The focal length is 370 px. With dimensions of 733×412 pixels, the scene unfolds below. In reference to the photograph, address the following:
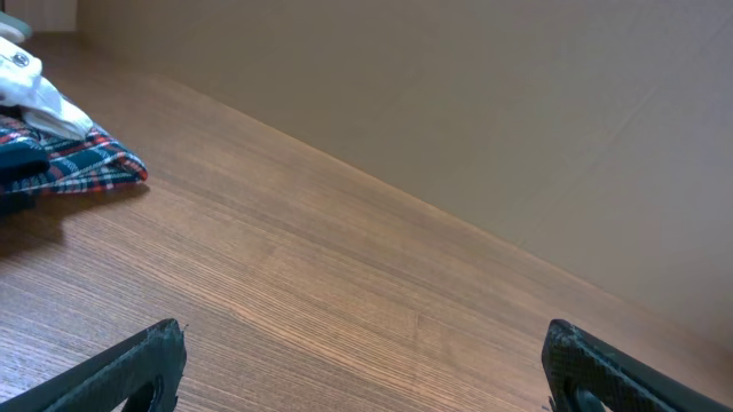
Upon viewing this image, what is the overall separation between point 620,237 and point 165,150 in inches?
26.99

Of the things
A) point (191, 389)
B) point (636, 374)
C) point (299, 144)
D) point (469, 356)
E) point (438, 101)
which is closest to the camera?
point (636, 374)

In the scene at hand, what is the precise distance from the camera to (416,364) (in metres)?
0.329

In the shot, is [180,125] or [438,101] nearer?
[180,125]

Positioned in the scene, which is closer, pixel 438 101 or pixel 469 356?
pixel 469 356

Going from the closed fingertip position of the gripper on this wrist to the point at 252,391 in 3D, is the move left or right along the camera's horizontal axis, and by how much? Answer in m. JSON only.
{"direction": "left", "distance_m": 0.076}

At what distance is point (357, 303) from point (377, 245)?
0.113m

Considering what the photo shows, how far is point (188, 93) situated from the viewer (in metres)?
0.587

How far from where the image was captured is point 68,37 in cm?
56.5

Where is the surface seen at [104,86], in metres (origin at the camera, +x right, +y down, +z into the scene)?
(-0.353, -0.162, 0.493)

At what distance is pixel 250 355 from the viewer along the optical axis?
0.878 ft

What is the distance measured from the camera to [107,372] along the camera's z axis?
6.8 centimetres

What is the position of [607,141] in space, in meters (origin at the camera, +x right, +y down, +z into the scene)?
(0.352, -0.097, 0.541)

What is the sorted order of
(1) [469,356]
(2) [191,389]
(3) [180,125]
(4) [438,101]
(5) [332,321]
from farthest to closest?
1. (4) [438,101]
2. (3) [180,125]
3. (1) [469,356]
4. (5) [332,321]
5. (2) [191,389]

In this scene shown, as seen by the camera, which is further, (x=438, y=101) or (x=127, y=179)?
(x=438, y=101)

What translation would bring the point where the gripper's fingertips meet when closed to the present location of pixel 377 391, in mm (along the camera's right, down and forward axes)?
(8, 111, 194)

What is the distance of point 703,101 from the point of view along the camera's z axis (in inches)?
19.57

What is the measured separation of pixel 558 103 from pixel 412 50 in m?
0.222

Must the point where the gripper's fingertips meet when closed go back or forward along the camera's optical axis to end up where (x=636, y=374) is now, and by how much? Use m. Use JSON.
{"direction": "back", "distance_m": 0.029}

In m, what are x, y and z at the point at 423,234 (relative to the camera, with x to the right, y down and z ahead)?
(0.080, 0.039, 0.537)

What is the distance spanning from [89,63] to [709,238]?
38.42 inches

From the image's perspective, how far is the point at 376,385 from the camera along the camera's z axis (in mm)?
294

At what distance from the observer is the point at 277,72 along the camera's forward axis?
0.580 m

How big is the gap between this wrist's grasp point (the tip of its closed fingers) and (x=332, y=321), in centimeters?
24.6

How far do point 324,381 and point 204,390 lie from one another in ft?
0.277

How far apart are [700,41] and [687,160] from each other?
0.163m

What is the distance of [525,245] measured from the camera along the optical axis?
0.645m
